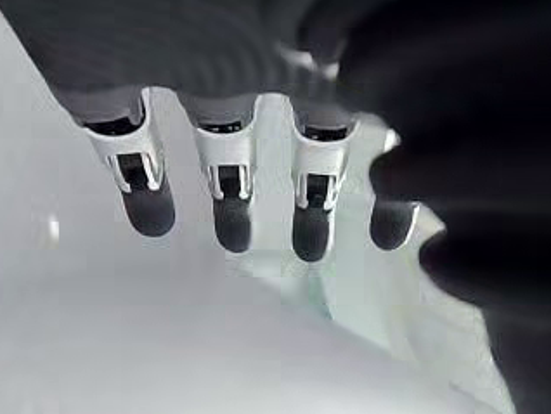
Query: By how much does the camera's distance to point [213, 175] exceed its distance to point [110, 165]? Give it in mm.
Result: roughly 27 millimetres
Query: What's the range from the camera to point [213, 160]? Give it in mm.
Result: roughly 170 millimetres
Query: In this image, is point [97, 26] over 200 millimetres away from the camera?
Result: no
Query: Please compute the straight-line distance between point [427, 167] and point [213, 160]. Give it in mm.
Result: roughly 114 millimetres
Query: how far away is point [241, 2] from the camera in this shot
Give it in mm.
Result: roughly 72 millimetres
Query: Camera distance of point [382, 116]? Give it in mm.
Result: roughly 68 millimetres
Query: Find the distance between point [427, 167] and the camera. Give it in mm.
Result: roughly 63 millimetres
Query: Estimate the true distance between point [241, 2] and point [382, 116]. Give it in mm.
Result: roughly 23 millimetres
